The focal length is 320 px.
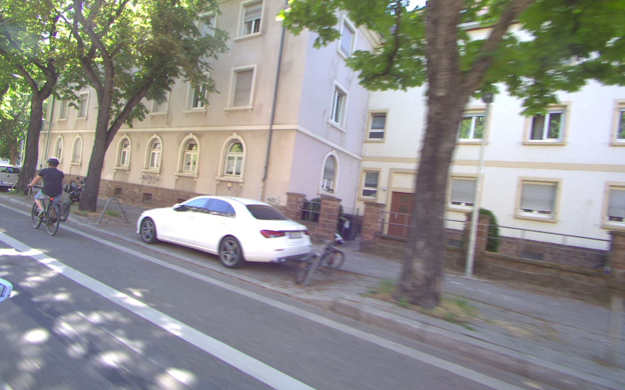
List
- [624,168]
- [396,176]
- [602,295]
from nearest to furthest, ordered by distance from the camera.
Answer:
[602,295] → [624,168] → [396,176]

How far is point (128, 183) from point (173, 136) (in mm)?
4538

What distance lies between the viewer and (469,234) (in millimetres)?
8750

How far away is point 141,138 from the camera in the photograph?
17.8 metres

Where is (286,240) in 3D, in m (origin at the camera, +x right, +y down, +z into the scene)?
(-0.57, 0.76, 6.79)

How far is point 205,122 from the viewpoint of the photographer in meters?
15.0

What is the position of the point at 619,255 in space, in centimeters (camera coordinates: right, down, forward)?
(678, 111, 713)

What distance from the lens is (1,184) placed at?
54.8 feet

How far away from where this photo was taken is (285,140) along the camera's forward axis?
12.4 meters

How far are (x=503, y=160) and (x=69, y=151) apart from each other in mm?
27027

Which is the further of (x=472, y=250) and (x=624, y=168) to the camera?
(x=624, y=168)

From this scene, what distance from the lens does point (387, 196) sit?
16.2 m

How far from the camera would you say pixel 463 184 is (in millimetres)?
14641

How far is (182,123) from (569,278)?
16101 mm

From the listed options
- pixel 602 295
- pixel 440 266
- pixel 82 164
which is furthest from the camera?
pixel 82 164

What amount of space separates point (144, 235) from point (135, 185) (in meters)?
10.9

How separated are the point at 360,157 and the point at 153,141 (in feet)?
36.6

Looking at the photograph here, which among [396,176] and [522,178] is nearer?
[522,178]

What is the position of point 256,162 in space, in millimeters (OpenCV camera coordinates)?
(-2355, -1646, 13162)

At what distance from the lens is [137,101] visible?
12536 millimetres

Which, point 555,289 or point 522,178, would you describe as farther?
point 522,178

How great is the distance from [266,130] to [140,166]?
9.01 m

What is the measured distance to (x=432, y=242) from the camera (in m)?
5.02
